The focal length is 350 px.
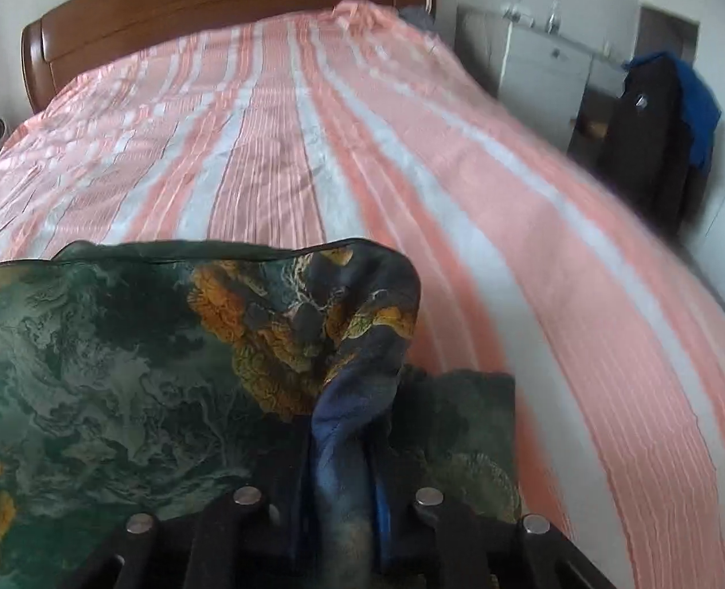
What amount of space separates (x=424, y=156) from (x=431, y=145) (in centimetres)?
3.7

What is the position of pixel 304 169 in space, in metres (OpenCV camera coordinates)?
(-0.059, -0.133, 0.359)

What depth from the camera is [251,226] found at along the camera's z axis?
0.281m

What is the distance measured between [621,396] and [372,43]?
4.342 ft

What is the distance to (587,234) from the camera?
0.892ft

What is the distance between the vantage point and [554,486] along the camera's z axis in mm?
139

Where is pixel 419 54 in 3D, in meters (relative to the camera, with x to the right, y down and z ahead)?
(0.212, -0.841, 1.030)

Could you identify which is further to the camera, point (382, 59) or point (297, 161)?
point (382, 59)

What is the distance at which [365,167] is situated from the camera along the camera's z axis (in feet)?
1.182

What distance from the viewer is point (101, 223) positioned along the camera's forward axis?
30.4 centimetres

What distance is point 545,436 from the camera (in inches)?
6.22

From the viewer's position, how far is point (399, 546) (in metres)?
0.058

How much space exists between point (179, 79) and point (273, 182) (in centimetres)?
85.2

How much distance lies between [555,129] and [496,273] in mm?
1659

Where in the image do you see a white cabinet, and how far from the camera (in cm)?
(544, 77), 122.5 cm

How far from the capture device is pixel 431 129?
0.452 m

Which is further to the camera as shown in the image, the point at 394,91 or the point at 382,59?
the point at 382,59
